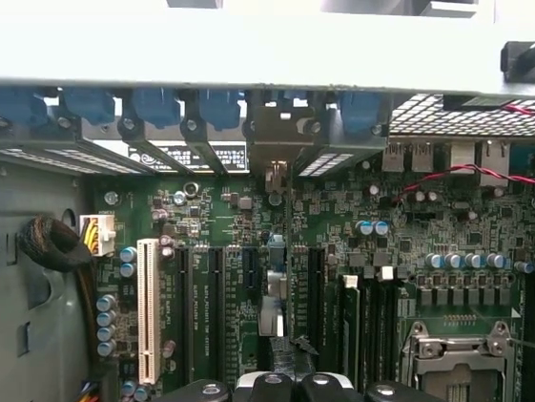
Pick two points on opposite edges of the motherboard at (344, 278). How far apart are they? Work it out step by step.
True size: about 27.3 cm
Edges: (98, 267), (524, 286)
Size in pixels = sqrt((524 - 98)^2 + (286 - 267)^2) = 426 px
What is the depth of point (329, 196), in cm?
23.5
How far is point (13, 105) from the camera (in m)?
0.107
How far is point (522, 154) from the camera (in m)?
0.234
